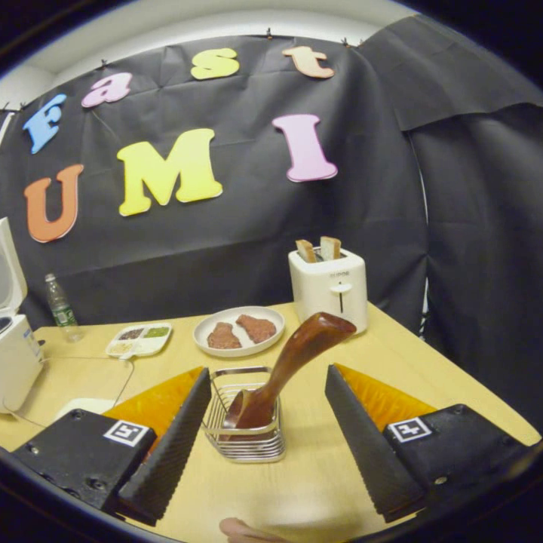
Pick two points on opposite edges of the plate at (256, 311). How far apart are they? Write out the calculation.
True size ≈ 20.3 cm
Edge pixels: (194, 339), (284, 324)
Size in the image = √((284 - 194)² + (339 - 324)²) = 91 px
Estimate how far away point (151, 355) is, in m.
0.46
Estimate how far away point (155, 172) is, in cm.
67.8
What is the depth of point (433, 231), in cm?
71.5
